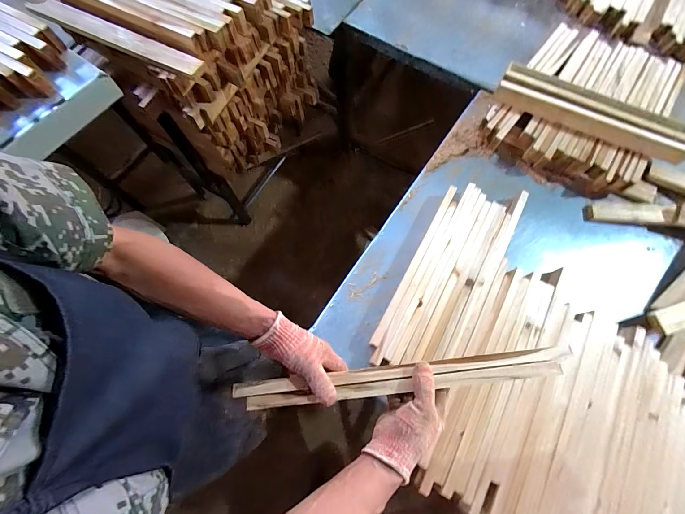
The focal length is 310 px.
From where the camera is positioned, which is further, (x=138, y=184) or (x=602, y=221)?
(x=138, y=184)

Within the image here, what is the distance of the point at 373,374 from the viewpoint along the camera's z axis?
1.498ft

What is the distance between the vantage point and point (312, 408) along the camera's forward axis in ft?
4.055

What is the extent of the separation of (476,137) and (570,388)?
2.178 feet

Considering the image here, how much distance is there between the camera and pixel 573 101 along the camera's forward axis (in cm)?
82.6

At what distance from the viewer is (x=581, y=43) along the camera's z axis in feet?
3.061

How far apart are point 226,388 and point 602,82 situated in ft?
4.042

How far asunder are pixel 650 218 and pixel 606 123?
27.2 centimetres

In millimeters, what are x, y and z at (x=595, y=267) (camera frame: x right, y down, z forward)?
(628, 25, 767)

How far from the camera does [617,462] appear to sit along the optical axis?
597mm

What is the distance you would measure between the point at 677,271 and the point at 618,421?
0.423 m

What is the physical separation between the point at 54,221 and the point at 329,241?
1.189 metres

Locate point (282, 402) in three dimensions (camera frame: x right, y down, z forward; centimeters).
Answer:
(-8.8, 21.5, 45.4)

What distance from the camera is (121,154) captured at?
4.423 ft

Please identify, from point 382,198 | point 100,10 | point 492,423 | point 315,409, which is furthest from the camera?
point 382,198

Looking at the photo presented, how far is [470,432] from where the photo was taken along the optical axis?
0.621m

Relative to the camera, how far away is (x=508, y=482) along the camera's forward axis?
1.931 feet

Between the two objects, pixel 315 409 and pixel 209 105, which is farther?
pixel 315 409

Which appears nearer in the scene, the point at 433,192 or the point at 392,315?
the point at 392,315

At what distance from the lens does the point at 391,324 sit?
27.55 inches

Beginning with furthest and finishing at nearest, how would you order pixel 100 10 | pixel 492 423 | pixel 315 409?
pixel 315 409
pixel 100 10
pixel 492 423

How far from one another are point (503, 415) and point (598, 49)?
109.4 centimetres

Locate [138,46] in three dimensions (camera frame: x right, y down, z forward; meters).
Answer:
(-0.469, -0.485, 0.710)
